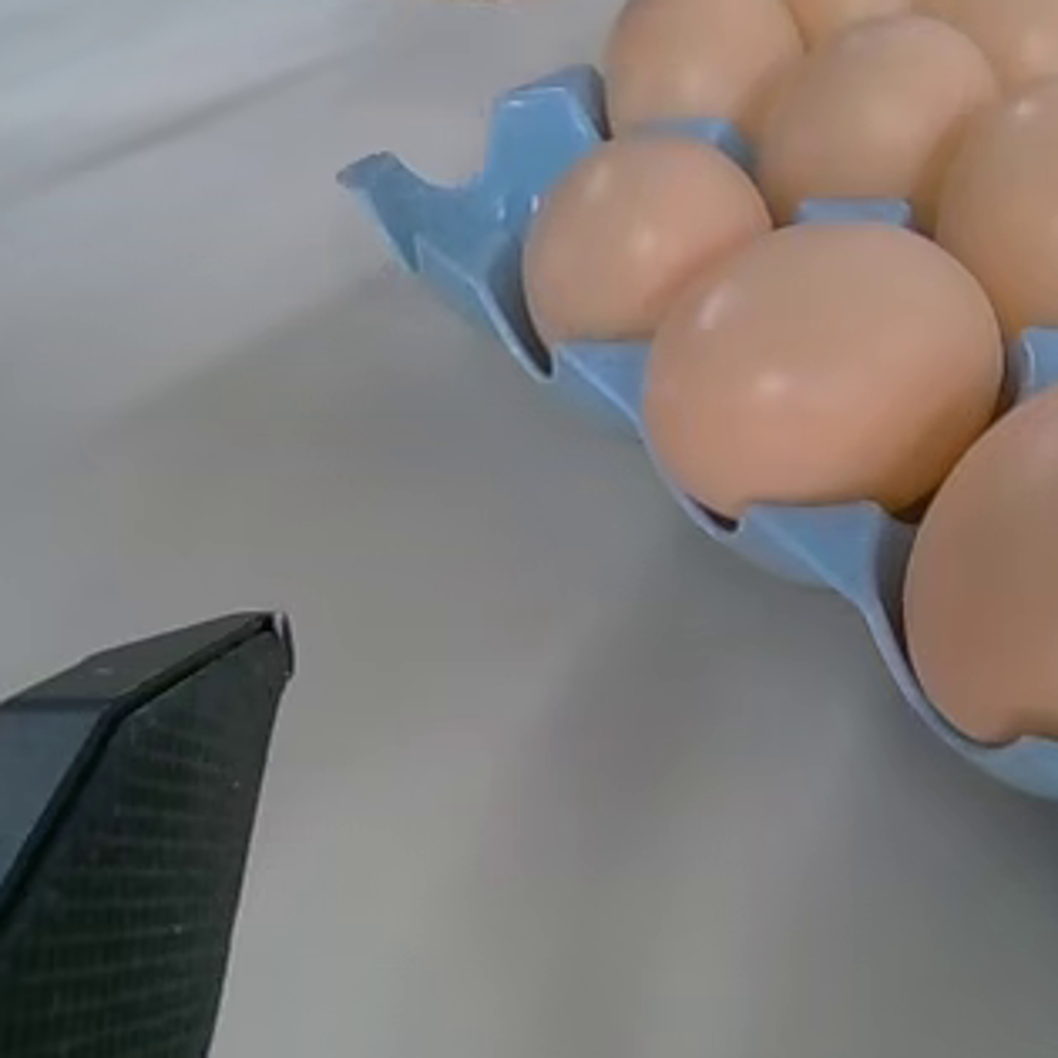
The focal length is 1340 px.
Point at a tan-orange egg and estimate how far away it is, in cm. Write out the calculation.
Location: (827, 364)
Edges: (648, 375), (1004, 360)
Size in pixels = sqrt((1004 - 648)^2 + (375 - 360)^2) = 356 px
Physical size ≈ 4.4 cm
Distance from the camera = focal length * physical size / size in pixels = 1340 * 4.4 / 356 = 16.6 cm
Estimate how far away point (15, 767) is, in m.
0.070
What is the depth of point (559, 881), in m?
0.174
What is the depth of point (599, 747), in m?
0.188
